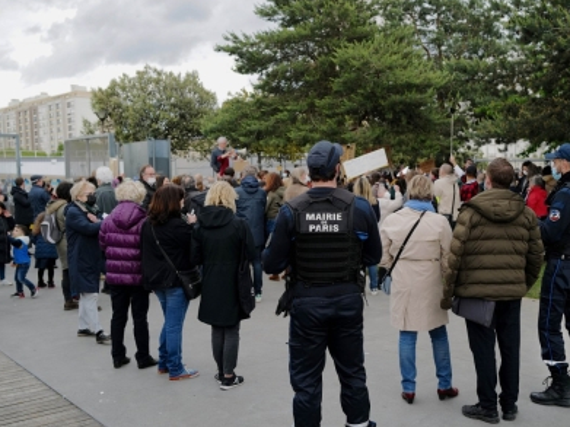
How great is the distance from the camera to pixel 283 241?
12.7 feet

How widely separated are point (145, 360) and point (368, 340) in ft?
7.77

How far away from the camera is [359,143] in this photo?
26263 mm

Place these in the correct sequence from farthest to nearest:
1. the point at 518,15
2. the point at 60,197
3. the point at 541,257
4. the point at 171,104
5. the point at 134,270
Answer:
1. the point at 171,104
2. the point at 518,15
3. the point at 60,197
4. the point at 134,270
5. the point at 541,257

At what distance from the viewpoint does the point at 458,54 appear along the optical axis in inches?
1335

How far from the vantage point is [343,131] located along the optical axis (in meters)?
26.4

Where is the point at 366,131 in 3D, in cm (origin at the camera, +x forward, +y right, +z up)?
(2623, 349, 348)

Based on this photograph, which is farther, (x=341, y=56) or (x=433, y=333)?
(x=341, y=56)

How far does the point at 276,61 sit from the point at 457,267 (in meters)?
24.9

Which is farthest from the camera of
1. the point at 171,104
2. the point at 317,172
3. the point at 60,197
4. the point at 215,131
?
the point at 171,104

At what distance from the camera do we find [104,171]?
972 cm

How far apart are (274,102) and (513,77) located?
554 inches

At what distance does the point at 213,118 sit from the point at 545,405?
27.7 meters

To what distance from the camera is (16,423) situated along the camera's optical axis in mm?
4959

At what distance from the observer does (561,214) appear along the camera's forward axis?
191 inches

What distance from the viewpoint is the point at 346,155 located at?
28.4m

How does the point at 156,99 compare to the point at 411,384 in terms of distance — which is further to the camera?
the point at 156,99

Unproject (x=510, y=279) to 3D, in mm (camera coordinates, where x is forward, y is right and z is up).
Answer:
(4442, 1653, -480)

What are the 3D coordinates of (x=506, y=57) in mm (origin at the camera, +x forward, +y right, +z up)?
(15502, 5666, 3991)

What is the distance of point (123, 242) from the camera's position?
19.5 feet

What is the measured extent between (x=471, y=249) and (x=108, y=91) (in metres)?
38.6

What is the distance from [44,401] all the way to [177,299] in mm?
1375
